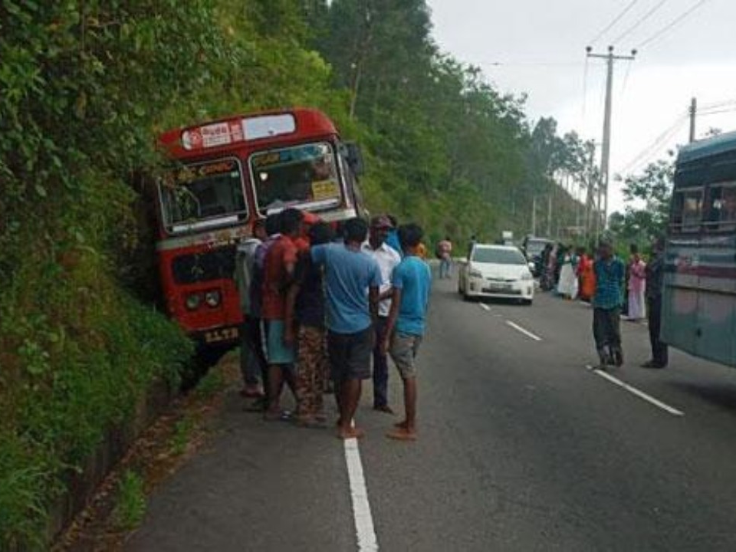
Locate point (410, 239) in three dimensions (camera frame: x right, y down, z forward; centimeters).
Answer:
(35, -30, 874)

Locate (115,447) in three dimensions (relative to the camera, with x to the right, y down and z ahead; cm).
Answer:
(-185, 126, 774)

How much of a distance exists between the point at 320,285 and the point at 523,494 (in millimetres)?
2677

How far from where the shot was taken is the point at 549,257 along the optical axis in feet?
127

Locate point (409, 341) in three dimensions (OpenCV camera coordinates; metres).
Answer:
(0.35, 0.55, 8.77)

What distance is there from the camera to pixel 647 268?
1498 centimetres

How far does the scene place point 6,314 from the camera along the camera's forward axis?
19.4 feet

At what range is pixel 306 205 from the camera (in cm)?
1134

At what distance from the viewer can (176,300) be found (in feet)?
37.0

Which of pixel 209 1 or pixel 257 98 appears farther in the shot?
pixel 257 98

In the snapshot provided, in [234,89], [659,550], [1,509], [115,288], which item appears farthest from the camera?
[234,89]

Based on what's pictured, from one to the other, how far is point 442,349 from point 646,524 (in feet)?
30.1

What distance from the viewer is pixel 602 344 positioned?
13.7 metres

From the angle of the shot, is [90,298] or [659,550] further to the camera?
[90,298]

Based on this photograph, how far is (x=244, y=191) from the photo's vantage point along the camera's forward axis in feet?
37.1

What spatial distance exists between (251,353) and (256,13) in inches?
569

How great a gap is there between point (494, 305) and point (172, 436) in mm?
18040

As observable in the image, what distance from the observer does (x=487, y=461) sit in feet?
26.3

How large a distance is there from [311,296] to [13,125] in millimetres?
4443

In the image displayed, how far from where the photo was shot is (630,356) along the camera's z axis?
52.4ft

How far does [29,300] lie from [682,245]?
7969 mm

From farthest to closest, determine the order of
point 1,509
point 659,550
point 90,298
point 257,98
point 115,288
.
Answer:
1. point 257,98
2. point 115,288
3. point 90,298
4. point 659,550
5. point 1,509

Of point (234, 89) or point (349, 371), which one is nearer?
point (349, 371)
